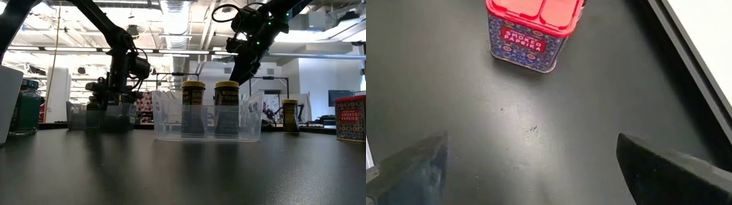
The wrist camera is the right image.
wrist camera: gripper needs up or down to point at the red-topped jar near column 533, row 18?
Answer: Up
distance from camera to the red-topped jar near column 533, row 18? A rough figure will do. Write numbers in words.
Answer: Nineteen centimetres
